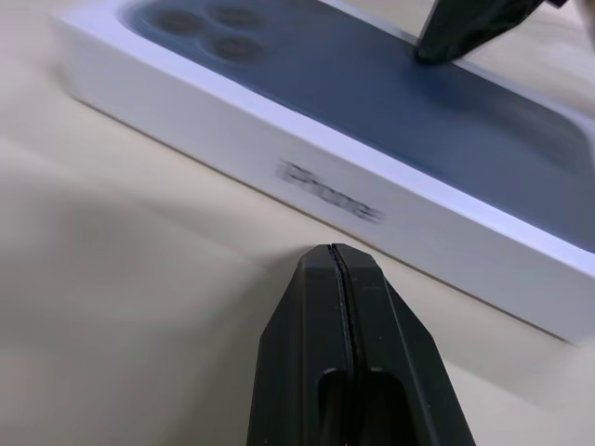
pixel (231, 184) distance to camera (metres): 0.105
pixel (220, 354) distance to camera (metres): 0.080
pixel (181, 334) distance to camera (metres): 0.082
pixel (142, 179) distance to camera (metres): 0.100
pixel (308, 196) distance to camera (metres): 0.101
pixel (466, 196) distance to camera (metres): 0.096
